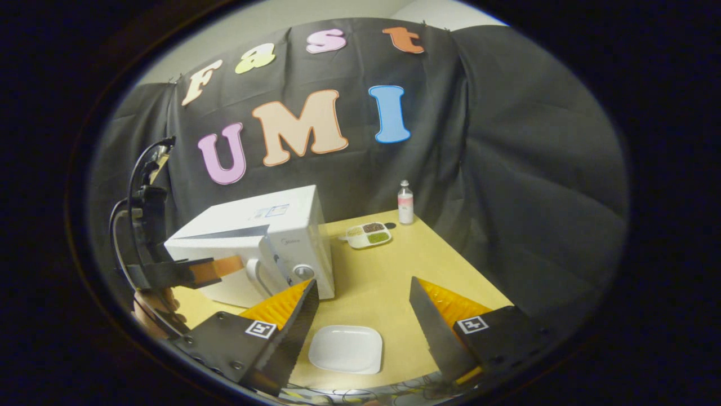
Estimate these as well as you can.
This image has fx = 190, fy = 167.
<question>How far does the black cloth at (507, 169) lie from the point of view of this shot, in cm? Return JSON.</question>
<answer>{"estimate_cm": 52.9}</answer>
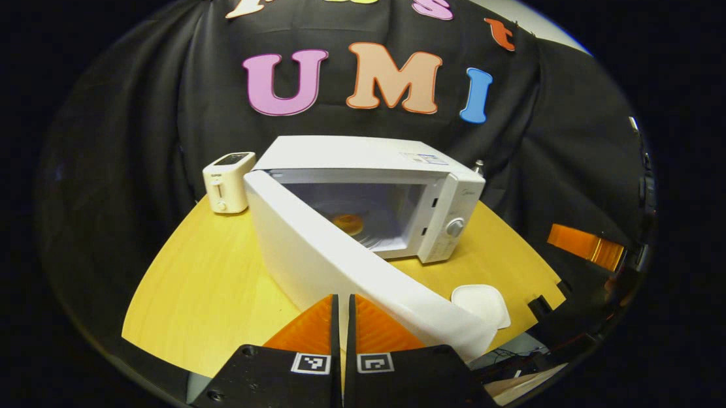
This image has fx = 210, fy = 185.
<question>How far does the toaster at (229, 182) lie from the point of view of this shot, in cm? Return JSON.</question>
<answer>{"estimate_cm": 49.4}</answer>
